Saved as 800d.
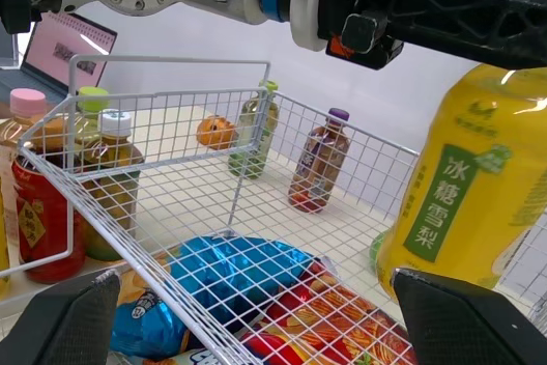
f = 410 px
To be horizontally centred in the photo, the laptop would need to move right.
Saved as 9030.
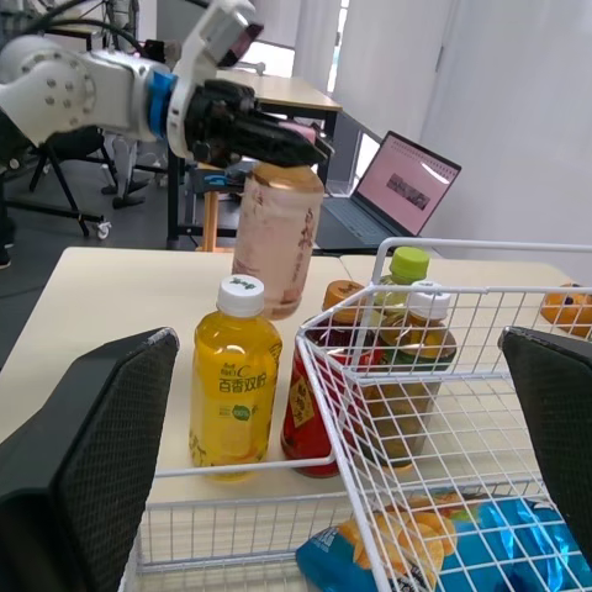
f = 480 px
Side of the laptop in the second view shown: right.
